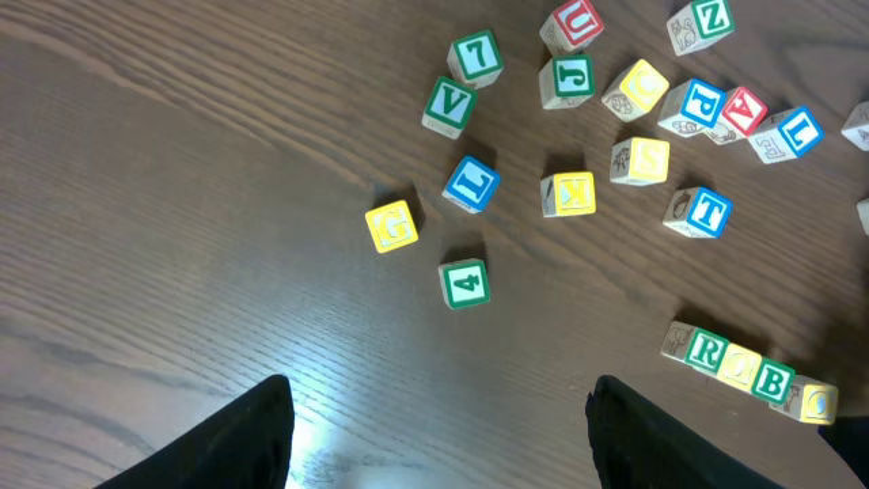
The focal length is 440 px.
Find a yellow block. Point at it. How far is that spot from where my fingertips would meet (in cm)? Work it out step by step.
Where the fingertips would meet: at (433, 401), depth: about 9.5 cm
Yellow block: at (740, 364), depth: about 33.5 cm
Ahead = object depth - fingertip depth = 33.5 - 9.5 = 24.0 cm
Right of the fingertips: about 23.3 cm
Down from the fingertips: about 5.8 cm
Straight-line distance = sqrt(ahead^2 + right^2 + down^2) = sqrt(24.0^2 + 23.3^2 + 5.8^2) = 33.9 cm
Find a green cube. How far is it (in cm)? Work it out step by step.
Location: (463, 277)
Edges: (441, 288), (487, 279)
Size in pixels = sqrt((487 - 441)^2 + (288 - 279)^2) = 47 px
Physical size: about 3.3 cm
Depth = focal length * physical size / size in pixels = 440 * 3.3 / 47 = 30.9 cm
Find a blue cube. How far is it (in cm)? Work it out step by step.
Location: (475, 181)
Edges: (460, 205), (484, 166)
Size in pixels = sqrt((484 - 460)^2 + (205 - 166)^2) = 46 px
Physical size: about 3.3 cm
Depth = focal length * physical size / size in pixels = 440 * 3.3 / 46 = 31.6 cm
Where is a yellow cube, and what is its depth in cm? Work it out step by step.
Location: (390, 226)
Edges: (384, 205), (398, 248)
Size in pixels = sqrt((398 - 384)^2 + (248 - 205)^2) = 45 px
Physical size: about 3.1 cm
Depth = focal length * physical size / size in pixels = 440 * 3.1 / 45 = 30.3 cm
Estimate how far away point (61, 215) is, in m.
0.315
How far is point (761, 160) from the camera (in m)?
0.368
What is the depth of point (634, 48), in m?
0.356
